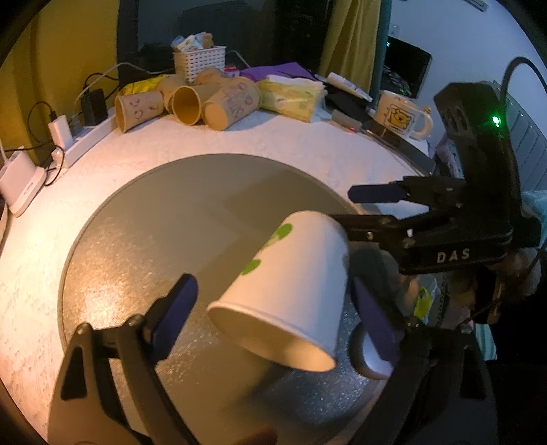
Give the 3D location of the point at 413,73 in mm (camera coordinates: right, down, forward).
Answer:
(1105, -1154, 1039)

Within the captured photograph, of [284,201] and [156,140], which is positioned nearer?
[284,201]

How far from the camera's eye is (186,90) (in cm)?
27.0

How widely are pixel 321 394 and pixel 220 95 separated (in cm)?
35.8

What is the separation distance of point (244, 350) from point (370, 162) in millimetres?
294

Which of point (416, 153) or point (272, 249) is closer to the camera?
point (272, 249)

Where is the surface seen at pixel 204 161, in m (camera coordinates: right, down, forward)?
(-0.083, -0.074, 0.241)

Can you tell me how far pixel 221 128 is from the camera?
0.954 feet

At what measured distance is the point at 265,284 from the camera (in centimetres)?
8.4

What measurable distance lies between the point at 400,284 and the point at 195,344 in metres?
0.182

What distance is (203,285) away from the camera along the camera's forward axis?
0.147 m

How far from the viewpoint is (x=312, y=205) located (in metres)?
0.212

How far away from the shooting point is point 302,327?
68 millimetres

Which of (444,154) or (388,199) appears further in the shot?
(444,154)

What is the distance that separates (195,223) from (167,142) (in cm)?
17.0

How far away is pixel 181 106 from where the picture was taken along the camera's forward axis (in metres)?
0.296

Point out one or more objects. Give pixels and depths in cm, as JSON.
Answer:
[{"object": "yellow-print mug", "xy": [403, 116], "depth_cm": 33.0}, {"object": "round grey mat", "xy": [164, 223], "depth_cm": 17.8}, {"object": "white basket", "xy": [200, 63], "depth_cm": 33.4}, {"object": "tissue pack", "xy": [294, 96], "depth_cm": 31.4}, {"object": "white paper cup", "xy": [291, 288], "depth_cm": 8.3}]

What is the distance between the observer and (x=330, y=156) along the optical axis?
280 millimetres
